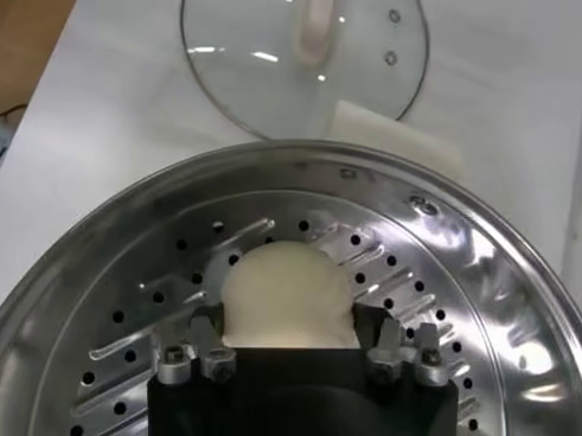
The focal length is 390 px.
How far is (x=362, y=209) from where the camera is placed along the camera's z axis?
0.802 feet

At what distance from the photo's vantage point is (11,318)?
150mm

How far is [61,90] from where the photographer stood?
378mm

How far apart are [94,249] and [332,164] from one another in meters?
0.12

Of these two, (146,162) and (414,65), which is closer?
(146,162)

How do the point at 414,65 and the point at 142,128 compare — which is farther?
the point at 414,65

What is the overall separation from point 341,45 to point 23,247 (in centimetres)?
38.7

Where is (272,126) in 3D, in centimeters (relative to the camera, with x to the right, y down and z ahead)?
(-2.1, -9.6, 40.6)

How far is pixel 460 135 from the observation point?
1.468 ft

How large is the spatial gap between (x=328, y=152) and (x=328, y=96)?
0.25m

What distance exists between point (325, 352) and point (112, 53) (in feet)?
1.25

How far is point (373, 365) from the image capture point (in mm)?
149

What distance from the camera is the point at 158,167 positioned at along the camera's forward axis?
0.38m

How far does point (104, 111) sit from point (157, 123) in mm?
53

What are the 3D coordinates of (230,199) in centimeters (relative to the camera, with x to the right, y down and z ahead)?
(-3.7, -1.1, 23.7)

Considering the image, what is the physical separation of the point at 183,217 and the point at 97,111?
22.6 cm

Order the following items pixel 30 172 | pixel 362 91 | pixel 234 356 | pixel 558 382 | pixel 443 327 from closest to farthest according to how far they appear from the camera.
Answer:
pixel 234 356 < pixel 558 382 < pixel 443 327 < pixel 30 172 < pixel 362 91

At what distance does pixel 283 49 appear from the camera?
42.3cm

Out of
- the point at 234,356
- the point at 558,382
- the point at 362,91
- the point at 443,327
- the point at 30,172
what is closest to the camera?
the point at 234,356

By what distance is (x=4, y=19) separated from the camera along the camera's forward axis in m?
1.05

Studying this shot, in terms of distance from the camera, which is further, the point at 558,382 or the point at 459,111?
the point at 459,111

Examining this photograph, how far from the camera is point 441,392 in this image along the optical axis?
5.65 inches

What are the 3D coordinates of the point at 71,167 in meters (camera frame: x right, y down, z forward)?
(-0.215, -0.049, 0.367)
